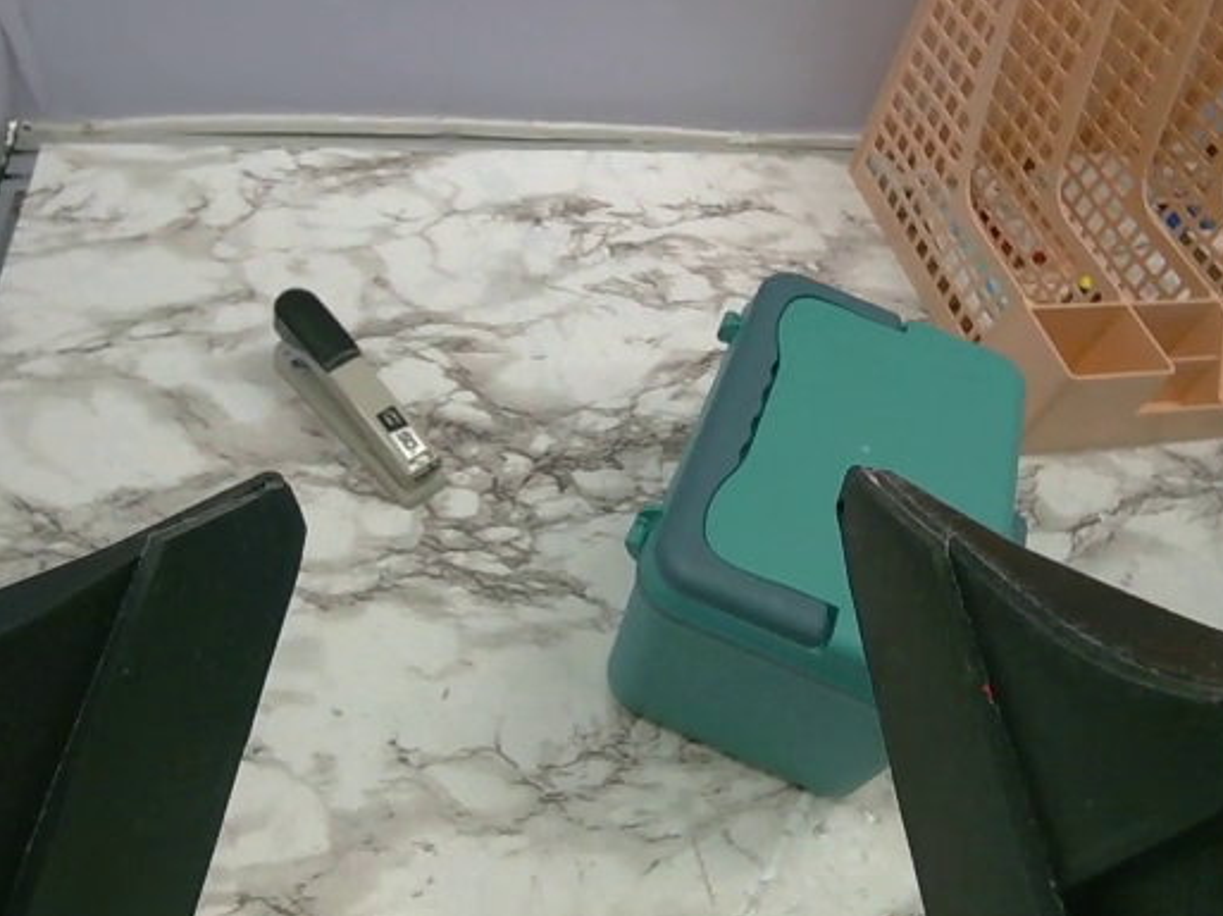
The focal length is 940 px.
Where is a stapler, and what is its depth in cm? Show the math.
Position in the image: (358, 425)
Edge pixels: (275, 307), (433, 492)
Size in the image = √((433 - 275)² + (492 - 307)²) = 243 px
Physical size ≈ 14.7 cm
Distance from the camera = focal length × physical size / size in the image = 940 × 14.7 / 243 = 56.9 cm
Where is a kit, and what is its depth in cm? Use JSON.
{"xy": [864, 401], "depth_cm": 46.0}
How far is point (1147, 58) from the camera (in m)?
0.738
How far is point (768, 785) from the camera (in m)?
0.488
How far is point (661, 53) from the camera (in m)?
0.793
